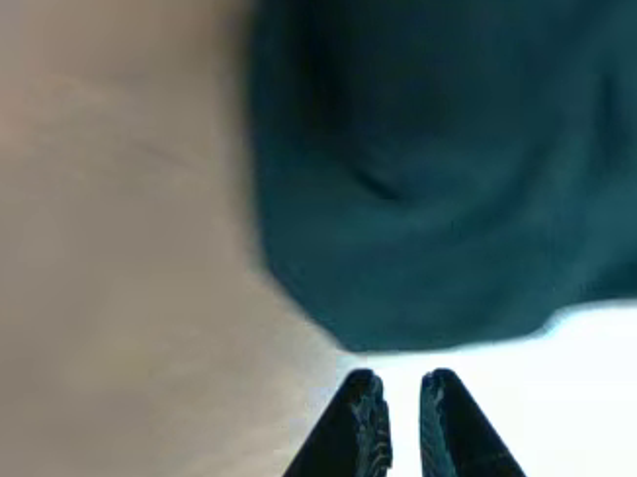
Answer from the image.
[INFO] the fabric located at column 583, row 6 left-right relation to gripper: right
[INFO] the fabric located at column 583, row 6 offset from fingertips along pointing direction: 18.4cm
